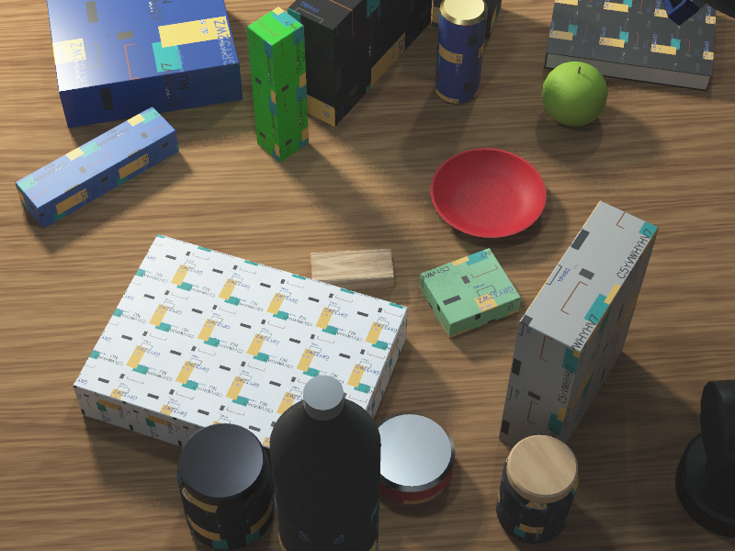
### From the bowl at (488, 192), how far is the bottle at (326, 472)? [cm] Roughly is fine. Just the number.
56

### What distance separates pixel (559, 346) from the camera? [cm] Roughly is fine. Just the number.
116

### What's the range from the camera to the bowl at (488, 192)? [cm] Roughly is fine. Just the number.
151

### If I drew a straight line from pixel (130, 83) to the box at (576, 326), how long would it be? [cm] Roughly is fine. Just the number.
64

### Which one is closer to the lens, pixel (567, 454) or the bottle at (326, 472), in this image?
bottle at (326, 472)

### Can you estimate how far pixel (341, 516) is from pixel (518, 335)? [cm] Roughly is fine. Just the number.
23

